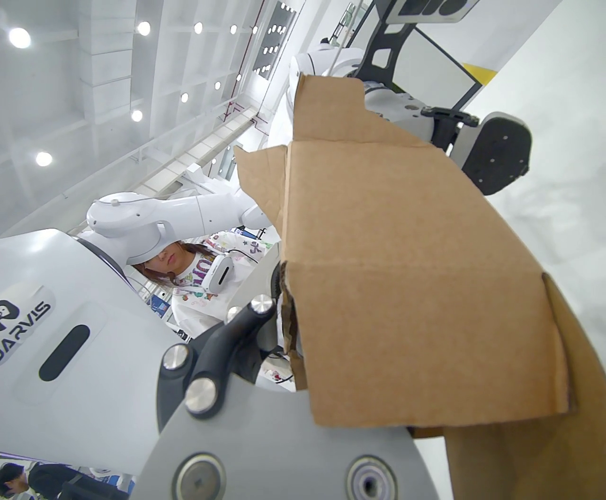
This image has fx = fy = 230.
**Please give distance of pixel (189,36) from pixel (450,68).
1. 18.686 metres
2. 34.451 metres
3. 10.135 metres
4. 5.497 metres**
4.

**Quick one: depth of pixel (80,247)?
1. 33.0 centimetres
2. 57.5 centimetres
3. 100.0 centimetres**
1.

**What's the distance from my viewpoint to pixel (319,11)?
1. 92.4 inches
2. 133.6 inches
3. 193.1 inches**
3.

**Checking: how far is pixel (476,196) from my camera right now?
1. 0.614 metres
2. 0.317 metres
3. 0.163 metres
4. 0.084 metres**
4.

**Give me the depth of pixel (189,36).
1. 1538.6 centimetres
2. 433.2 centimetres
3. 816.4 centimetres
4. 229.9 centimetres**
2.

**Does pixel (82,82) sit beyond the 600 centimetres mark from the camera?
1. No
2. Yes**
1.

